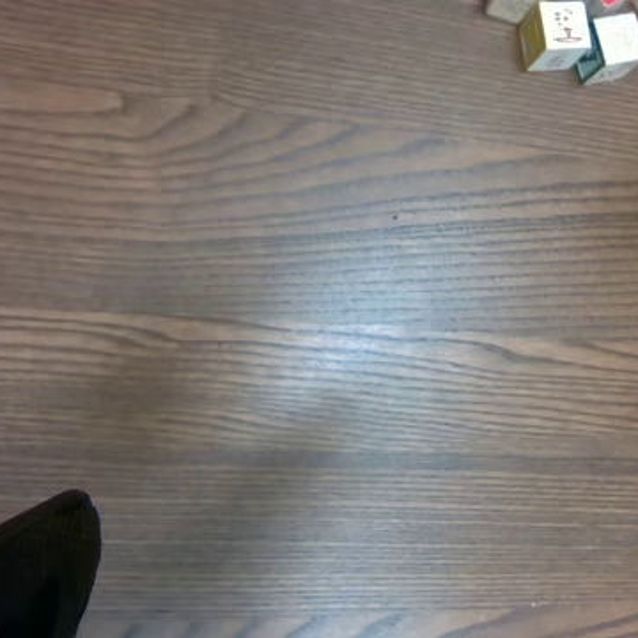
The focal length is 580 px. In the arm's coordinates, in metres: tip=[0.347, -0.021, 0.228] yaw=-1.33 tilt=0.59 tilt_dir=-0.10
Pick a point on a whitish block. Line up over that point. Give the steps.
Whitish block: at (555, 25)
Going straight down, the gripper lands at: (296, 417)
Offset right in the image ~ 0.145 m
Offset up in the image ~ 0.233 m
Image right, in the arm's axes = (cos(yaw), sin(yaw)) = (cos(-1.33), sin(-1.33)) = (0.238, -0.971)
Image up, in the arm's axes = (-sin(yaw), cos(yaw)) = (0.971, 0.238)
Move = offset right * image right + offset up * image up = 0.145 * (0.238, -0.971) + 0.233 * (0.971, 0.238) = (0.261, -0.085) m
Goal = tip + move = (0.347, -0.021) + (0.261, -0.085) = (0.608, -0.106) m
Length of the move = sqrt(0.261**2 + (-0.085)**2) = 0.274 m
Lined up to begin with (within 0.02 m)? 0.274 >= 0.02, so no
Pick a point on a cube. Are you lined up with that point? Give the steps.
Cube: at (619, 52)
Going straight down, the gripper lands at: (296, 417)
Offset right in the image ~ 0.188 m
Offset up in the image ~ 0.223 m
Image right, in the arm's axes = (cos(yaw), sin(yaw)) = (cos(-1.33), sin(-1.33)) = (0.238, -0.971)
Image up, in the arm's axes = (-sin(yaw), cos(yaw)) = (0.971, 0.238)
Move = offset right * image right + offset up * image up = 0.188 * (0.238, -0.971) + 0.223 * (0.971, 0.238) = (0.261, -0.129) m
Goal = tip + move = (0.347, -0.021) + (0.261, -0.129) = (0.608, -0.150) m
Length of the move = sqrt(0.261**2 + (-0.129)**2) = 0.291 m
Lined up (within 0.02 m)? 0.291 >= 0.02, so no
